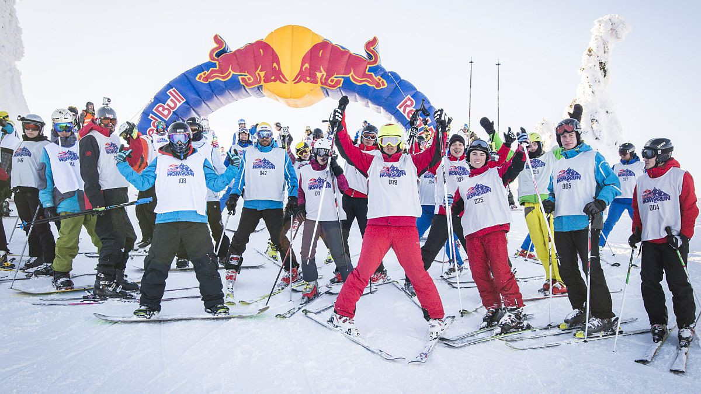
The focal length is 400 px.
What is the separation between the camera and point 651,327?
3.59 m

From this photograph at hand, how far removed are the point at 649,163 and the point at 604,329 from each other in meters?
1.56

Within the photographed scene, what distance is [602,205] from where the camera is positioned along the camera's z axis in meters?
3.66

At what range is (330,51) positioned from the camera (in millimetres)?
11070

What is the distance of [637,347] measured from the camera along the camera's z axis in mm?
3352

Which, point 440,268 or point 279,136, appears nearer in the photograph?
point 440,268

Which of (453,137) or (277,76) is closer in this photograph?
(453,137)

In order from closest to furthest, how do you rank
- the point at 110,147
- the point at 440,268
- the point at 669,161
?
the point at 669,161 < the point at 110,147 < the point at 440,268

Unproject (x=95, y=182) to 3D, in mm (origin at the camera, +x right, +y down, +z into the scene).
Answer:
(-3006, -172, 4773)

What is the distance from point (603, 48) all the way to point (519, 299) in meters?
23.1

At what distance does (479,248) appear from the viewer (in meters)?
4.07

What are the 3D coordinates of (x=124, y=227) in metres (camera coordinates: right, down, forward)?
(-2.79, 0.38, 5.01)

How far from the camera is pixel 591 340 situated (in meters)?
3.49

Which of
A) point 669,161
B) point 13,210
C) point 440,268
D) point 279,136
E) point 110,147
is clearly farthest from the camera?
point 13,210

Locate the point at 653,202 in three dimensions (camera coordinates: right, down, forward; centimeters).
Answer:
(272, 5, 364)

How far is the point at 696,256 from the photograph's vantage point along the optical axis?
689cm

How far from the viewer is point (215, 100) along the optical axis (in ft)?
36.7

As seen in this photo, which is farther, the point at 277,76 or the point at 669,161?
the point at 277,76

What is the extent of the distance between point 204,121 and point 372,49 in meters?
5.10

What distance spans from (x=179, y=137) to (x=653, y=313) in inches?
183

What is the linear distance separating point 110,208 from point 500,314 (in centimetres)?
449

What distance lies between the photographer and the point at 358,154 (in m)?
4.04

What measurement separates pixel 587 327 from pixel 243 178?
4.24m
